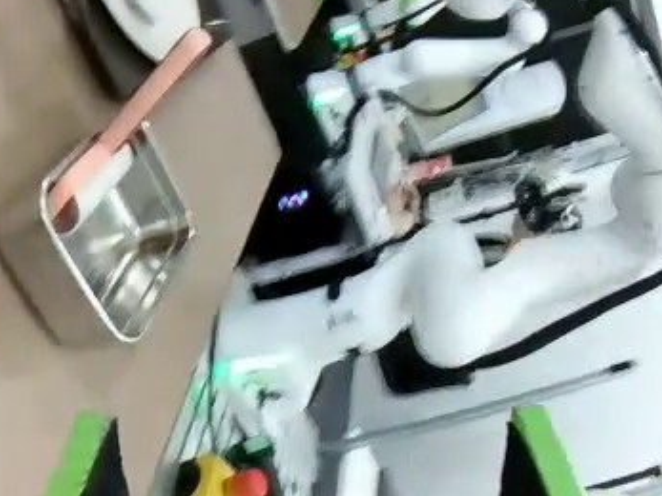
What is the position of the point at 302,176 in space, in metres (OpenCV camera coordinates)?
(-0.084, -0.211, 2.042)

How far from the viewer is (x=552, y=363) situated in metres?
3.173

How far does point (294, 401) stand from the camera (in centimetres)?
105.3

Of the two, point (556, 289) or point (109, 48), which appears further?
point (556, 289)

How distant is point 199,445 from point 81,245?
17.76 inches

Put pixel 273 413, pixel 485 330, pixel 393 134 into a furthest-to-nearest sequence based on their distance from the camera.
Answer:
pixel 393 134
pixel 273 413
pixel 485 330

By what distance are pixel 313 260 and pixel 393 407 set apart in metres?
1.308

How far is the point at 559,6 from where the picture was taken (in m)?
4.252

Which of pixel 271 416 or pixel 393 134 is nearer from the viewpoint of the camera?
pixel 271 416

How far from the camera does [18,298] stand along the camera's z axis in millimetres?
428

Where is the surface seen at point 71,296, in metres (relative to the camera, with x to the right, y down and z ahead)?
(-0.166, 0.032, 0.423)

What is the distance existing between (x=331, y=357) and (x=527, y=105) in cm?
362.8

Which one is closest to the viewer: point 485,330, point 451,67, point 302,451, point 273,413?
point 485,330

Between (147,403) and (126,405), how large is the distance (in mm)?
31

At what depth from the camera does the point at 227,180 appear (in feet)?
2.756

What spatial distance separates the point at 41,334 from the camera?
0.441 m

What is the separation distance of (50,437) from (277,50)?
157.7 cm

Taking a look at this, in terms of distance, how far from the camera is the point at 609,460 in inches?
104.55

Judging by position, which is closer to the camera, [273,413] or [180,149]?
[180,149]

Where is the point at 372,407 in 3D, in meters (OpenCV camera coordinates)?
(0.211, 0.793, 3.389)

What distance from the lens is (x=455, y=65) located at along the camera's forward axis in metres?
1.995

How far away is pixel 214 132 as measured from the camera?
84.0 cm

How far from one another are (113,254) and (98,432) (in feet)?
1.470
